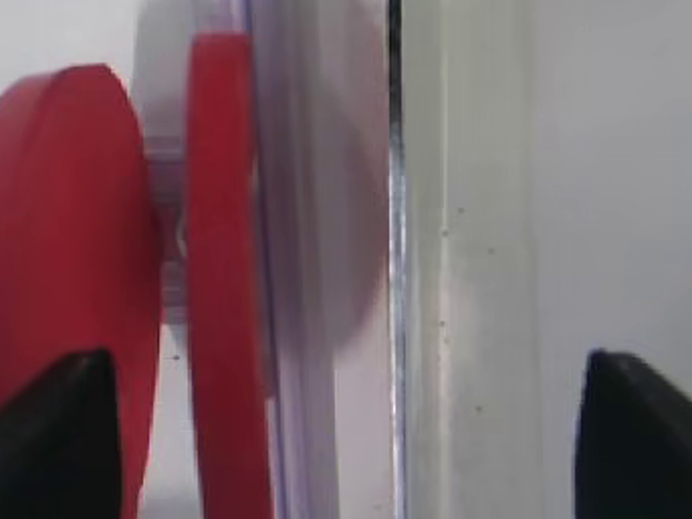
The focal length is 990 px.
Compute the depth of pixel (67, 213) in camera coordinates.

13.4 centimeters

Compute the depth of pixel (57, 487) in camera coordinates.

9.9 centimeters

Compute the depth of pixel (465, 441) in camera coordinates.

22.0 centimeters

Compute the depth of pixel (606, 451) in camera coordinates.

11.0 centimeters

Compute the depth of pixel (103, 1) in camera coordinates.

18.0 centimeters

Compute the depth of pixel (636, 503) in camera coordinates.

10.2 centimeters

